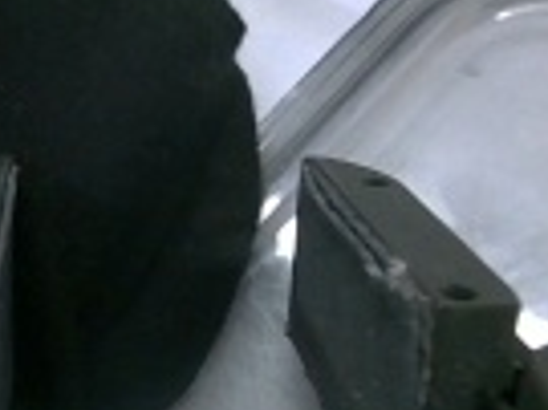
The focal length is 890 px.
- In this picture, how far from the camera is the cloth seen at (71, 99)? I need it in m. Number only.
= 0.112
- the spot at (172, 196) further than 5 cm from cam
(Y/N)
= Y
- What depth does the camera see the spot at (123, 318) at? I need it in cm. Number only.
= 9.6
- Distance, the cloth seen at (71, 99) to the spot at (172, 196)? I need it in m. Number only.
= 0.024
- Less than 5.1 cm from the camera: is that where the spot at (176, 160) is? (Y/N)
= N
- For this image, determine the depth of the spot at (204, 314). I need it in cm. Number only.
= 10.3
